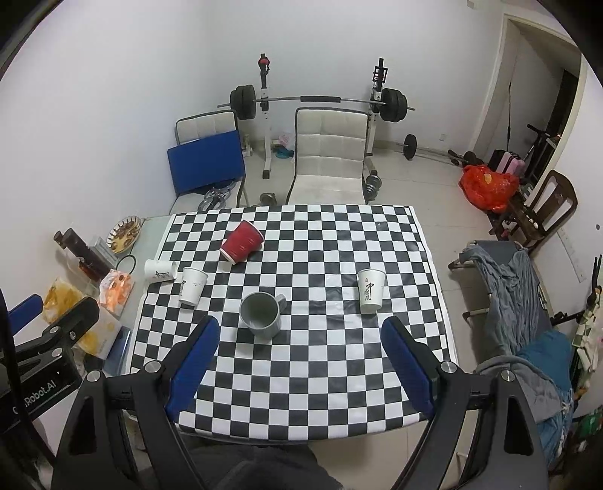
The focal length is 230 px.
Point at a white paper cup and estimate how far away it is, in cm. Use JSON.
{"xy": [160, 270], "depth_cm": 58.0}
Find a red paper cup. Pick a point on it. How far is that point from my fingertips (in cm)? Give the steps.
Where the fingertips would meet: at (302, 320), depth ≈ 12.9 cm
Red paper cup: at (241, 241), depth ≈ 62.1 cm
Ahead = object depth − fingertip depth = 62.1 − 12.9 = 49.2 cm
Right of the fingertips ≈ -16.0 cm
Down from the fingertips ≈ -7.5 cm
Straight-line distance = √(ahead² + right² + down²) = √(49.2² + (-16.0)² + (-7.5)²) = 52.3 cm
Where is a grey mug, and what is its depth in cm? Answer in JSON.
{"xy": [261, 314], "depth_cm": 51.4}
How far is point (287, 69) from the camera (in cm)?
163.8
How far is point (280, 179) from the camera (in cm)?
200.3
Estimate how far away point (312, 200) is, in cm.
123.3
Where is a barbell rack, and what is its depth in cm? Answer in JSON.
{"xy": [320, 99], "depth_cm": 161.4}
